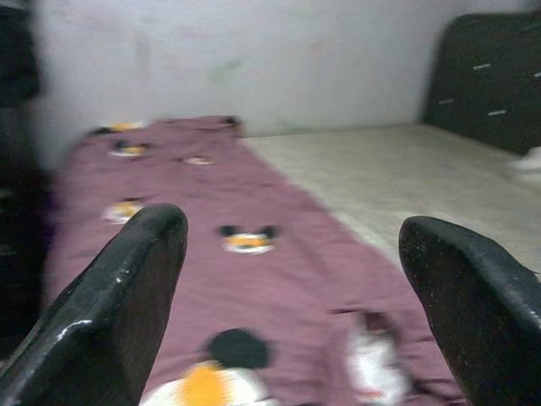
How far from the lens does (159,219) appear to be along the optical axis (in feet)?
0.283

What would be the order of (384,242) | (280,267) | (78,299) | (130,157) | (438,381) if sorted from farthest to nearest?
1. (130,157)
2. (384,242)
3. (280,267)
4. (438,381)
5. (78,299)

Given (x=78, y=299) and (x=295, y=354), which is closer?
(x=78, y=299)

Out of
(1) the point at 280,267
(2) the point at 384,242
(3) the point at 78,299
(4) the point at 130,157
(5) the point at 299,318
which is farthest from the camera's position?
(4) the point at 130,157

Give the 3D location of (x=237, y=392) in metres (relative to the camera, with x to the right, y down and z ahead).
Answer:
(-0.052, 0.257, 0.463)

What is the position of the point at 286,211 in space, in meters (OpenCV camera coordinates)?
(0.029, 0.025, 0.911)

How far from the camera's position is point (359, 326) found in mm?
481

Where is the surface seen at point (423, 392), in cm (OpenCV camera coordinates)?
(20.5, 26.1, 47.1)

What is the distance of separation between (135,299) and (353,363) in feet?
1.407

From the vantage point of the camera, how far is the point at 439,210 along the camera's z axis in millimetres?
1019

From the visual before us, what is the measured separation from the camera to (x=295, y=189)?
1028mm

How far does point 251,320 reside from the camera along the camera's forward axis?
57.9 cm

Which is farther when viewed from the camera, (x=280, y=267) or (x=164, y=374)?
(x=280, y=267)

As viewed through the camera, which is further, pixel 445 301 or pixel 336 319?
pixel 336 319

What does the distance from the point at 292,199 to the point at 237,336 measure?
493 mm

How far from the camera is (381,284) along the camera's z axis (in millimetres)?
663

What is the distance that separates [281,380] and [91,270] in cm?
47.9

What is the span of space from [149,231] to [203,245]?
70.7 centimetres

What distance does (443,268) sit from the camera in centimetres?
8.0

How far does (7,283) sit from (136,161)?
0.473m

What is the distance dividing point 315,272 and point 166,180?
555 millimetres

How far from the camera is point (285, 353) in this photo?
0.520 m

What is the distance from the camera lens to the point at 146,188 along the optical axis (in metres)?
0.969
